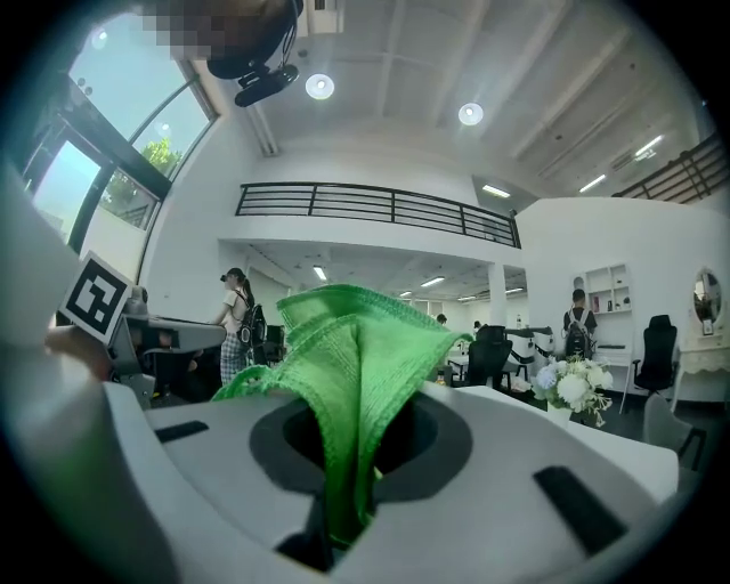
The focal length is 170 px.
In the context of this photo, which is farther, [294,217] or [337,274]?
[337,274]

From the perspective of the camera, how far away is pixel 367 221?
2.675m

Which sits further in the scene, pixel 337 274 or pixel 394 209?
pixel 337 274

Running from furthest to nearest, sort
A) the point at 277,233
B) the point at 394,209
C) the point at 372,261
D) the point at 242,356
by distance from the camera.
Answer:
1. the point at 372,261
2. the point at 394,209
3. the point at 277,233
4. the point at 242,356

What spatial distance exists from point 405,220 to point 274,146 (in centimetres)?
326.9

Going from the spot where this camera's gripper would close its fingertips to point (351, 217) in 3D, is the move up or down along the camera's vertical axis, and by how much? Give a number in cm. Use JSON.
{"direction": "up", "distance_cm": 130.9}

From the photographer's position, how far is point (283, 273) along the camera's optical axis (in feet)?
17.574

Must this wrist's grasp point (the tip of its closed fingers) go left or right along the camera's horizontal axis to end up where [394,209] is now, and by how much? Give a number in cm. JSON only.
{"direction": "right", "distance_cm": 54.7}

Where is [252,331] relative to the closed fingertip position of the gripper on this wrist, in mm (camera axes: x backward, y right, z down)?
(-1465, -1152, 397)

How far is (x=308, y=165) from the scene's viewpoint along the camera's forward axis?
10.000 ft

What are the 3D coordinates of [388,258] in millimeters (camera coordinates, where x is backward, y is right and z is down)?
(-3619, 515, -637)

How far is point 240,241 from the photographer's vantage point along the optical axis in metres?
2.555

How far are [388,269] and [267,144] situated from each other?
4.136m

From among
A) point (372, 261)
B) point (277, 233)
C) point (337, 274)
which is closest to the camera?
point (277, 233)

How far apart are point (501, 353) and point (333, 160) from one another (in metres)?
4.257

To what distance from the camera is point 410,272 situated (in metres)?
4.571

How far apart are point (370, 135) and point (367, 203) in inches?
72.80

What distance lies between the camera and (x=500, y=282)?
9.082ft

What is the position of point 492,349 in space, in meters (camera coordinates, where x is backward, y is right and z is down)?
(-1.329, 1.188, 0.573)

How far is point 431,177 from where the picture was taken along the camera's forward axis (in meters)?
3.275

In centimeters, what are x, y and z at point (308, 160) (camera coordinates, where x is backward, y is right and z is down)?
(-307.4, -119.0, -273.2)

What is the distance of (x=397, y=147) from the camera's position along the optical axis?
3.072 meters

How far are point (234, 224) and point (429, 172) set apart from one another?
409.9cm

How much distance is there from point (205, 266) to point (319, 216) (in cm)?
210.1

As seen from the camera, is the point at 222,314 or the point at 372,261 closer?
the point at 222,314

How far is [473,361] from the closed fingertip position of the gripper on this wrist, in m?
1.771

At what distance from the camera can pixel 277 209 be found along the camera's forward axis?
278.9 centimetres
